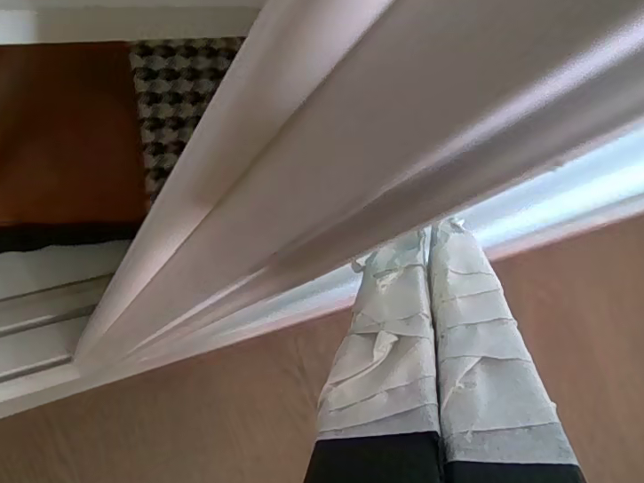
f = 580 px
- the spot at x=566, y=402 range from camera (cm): 93.0
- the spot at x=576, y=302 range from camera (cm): 100.5
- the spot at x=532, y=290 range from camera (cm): 96.4
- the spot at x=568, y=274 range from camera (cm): 100.7
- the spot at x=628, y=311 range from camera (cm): 105.8
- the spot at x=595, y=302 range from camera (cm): 102.6
